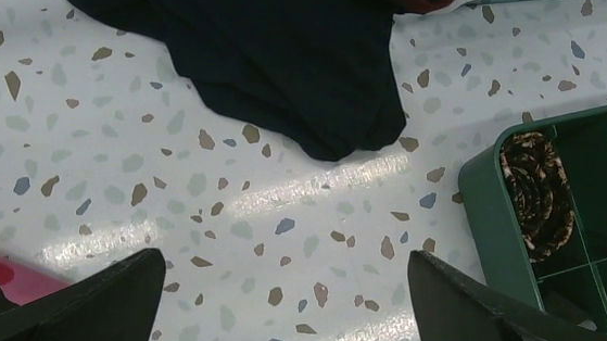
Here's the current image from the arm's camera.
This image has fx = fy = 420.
Question: left or right of the jaws: the green tray at (492, 181)
Answer: right

Question: tcp to the green tray at (492, 181) along the approach axis, how far
Answer: 14.0cm

